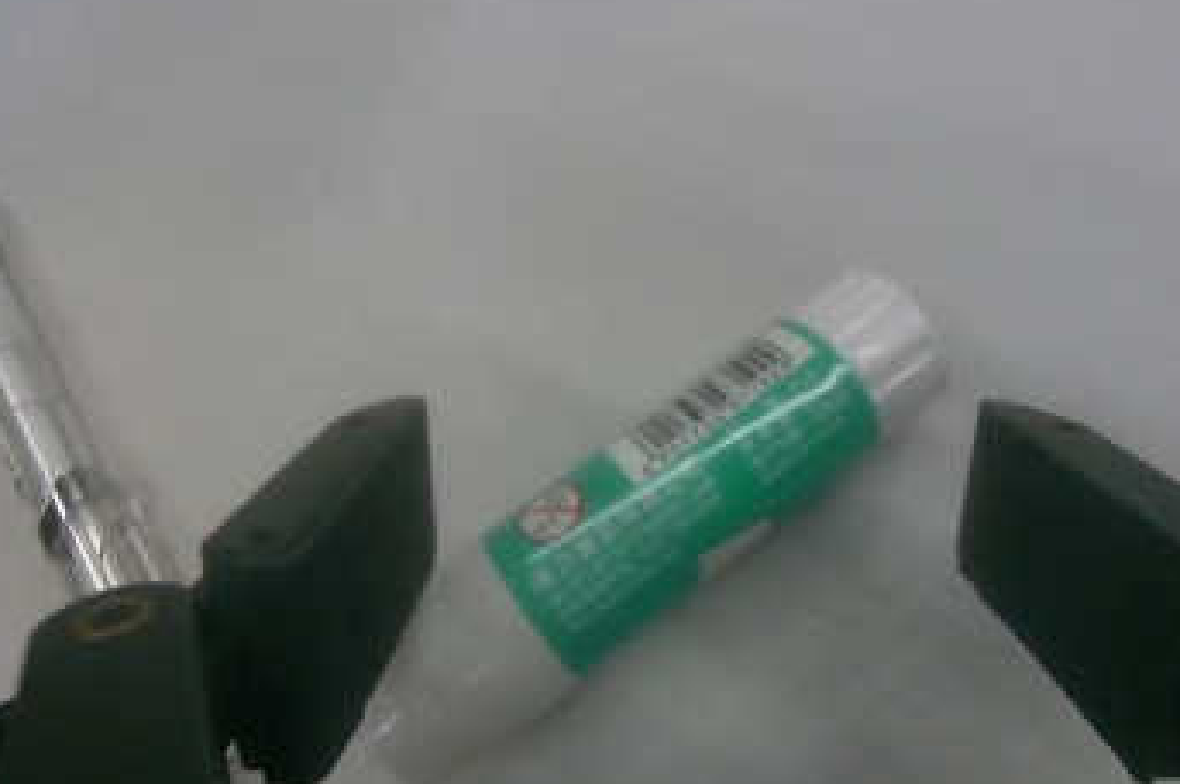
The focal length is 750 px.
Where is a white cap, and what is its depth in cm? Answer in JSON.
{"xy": [865, 314], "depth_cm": 10.9}
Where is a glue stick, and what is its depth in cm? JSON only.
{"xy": [662, 507], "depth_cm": 10.1}
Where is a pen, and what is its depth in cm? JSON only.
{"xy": [101, 541], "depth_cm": 12.1}
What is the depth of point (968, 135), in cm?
14.8
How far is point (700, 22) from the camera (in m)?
0.162
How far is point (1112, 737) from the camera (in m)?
0.071
